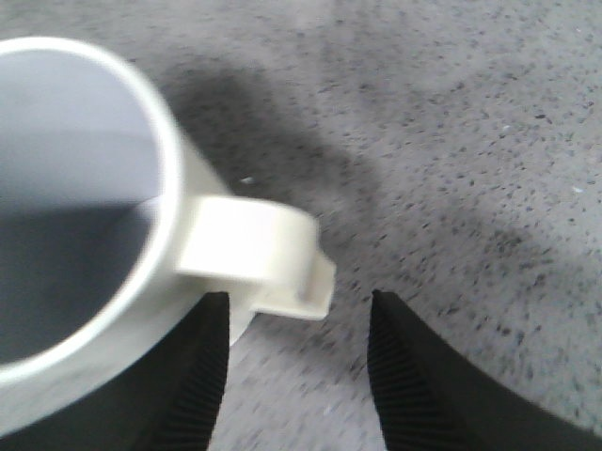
From the lens, pixel <256, 173> is about 0.208 m away.
From the viewpoint of this photo, pixel <271, 334> is 0.181 m away.
The Euclidean distance from pixel <256, 173> to pixel <361, 183> measures 0.048 m.
From the lens, pixel <416, 49> is about 0.216 m away.
